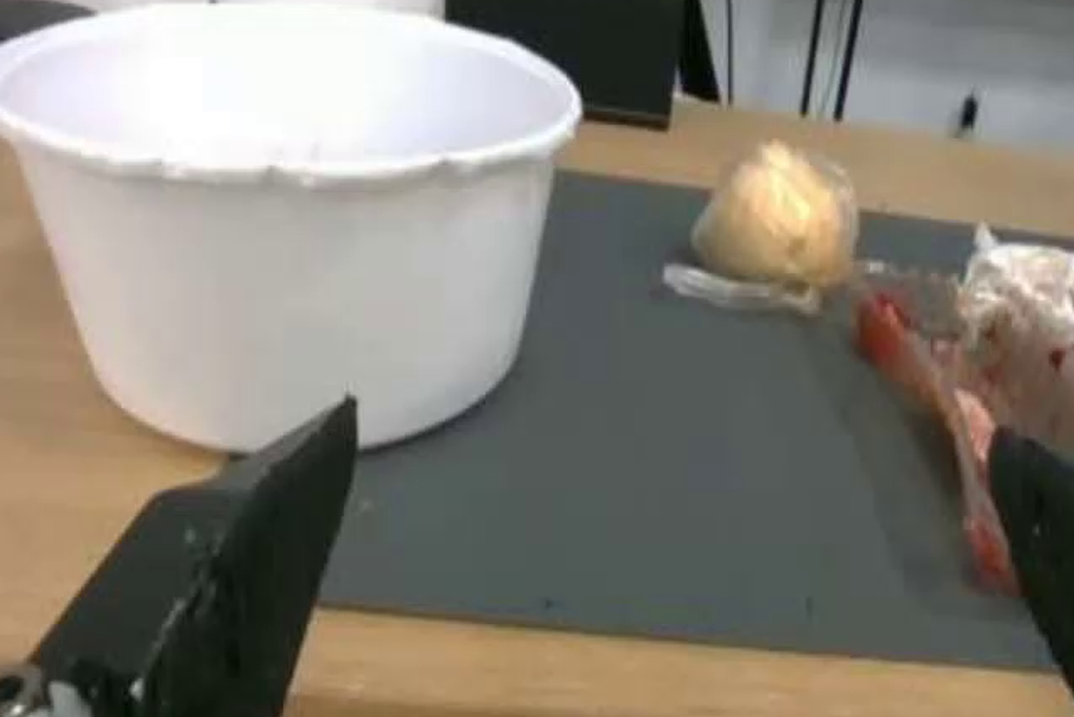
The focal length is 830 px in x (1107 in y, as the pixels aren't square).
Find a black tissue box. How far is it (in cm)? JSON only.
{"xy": [599, 21], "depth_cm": 68.3}
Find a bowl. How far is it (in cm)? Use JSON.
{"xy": [289, 198], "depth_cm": 25.8}
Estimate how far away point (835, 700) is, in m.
0.266
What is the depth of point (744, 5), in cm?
290.0
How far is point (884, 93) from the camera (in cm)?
303.4
